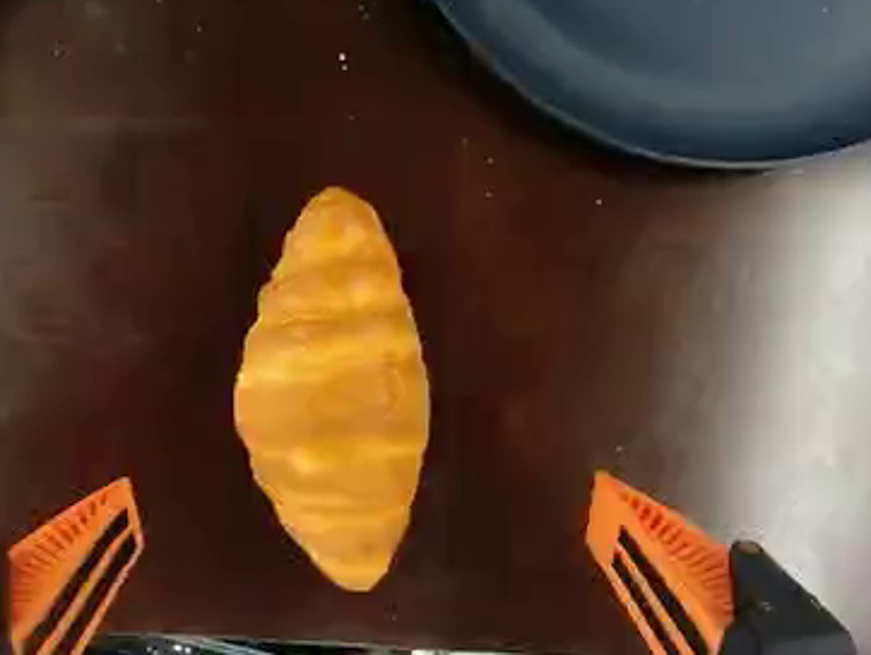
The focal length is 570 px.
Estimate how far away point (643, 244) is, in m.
0.218
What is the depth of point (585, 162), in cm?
21.4
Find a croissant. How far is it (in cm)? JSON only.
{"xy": [330, 398], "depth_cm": 18.2}
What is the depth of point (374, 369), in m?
0.183
